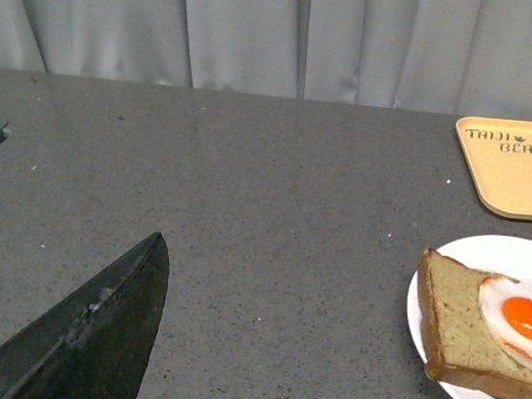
Operator: Quick one: is the plate at (442, 281) leftward of the tool tip? Write 1 for yes and 0 for no. (Use "NOT_FOUND" if it's out of view.)
Robot: 0
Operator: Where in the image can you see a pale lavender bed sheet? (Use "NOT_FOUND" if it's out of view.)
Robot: NOT_FOUND
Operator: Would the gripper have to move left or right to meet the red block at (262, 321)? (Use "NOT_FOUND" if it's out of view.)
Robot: NOT_FOUND
